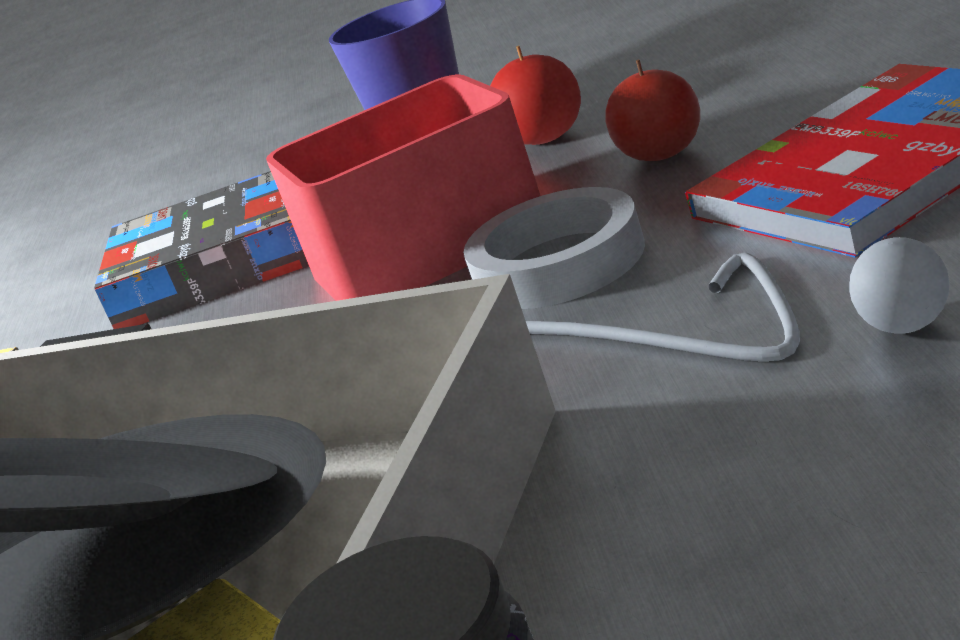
[request] Quick check: width of the bin? No need to be exact.
[reply] The bin: about 15 centimetres.
[request] Give your best guess for how wide the ball is. No need to be exact.
[reply] Best guess: 4 centimetres.
[request] Quick one: depth of the bin? No need to be exact.
[reply] Roughly 82 centimetres from the viewpoint.
[request] Is the ball or is the book at [847, 166] the farther one from the camera?
[reply] The book, by depth.
